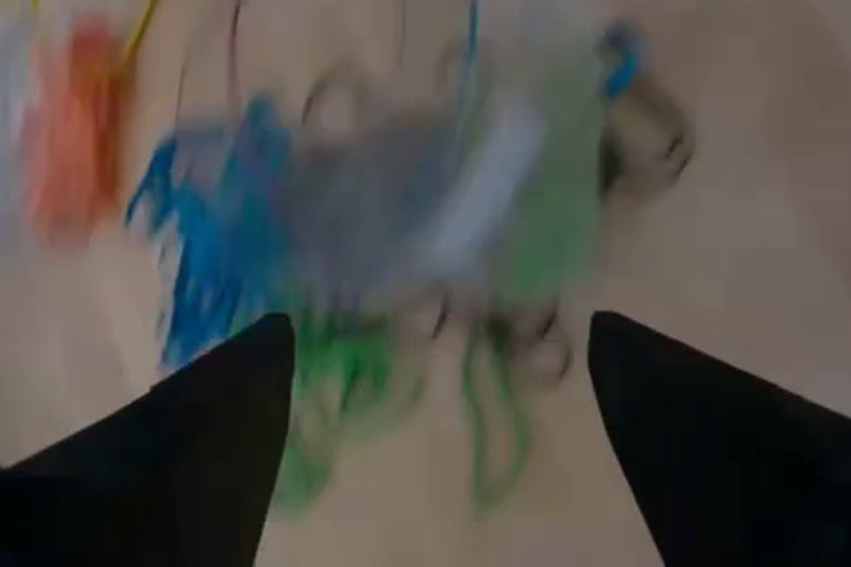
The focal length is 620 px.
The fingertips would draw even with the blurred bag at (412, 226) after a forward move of 0.183 m.
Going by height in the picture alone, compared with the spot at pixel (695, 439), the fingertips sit higher.
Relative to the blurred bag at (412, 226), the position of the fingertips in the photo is lower.
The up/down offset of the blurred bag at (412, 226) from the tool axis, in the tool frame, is 0.044 m down.
